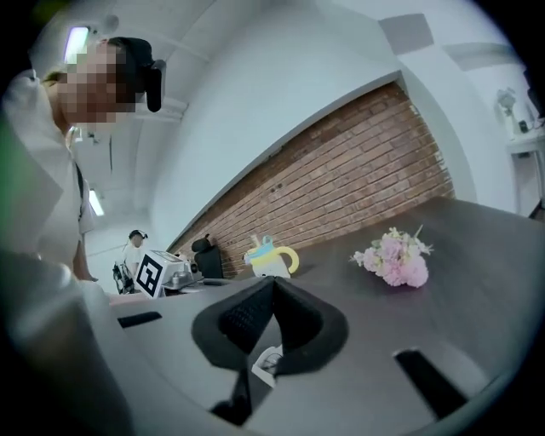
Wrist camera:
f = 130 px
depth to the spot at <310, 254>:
0.613 m.
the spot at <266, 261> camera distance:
0.429 m.
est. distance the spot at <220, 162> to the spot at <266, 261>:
0.944 m.
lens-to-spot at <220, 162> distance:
1.008 m.
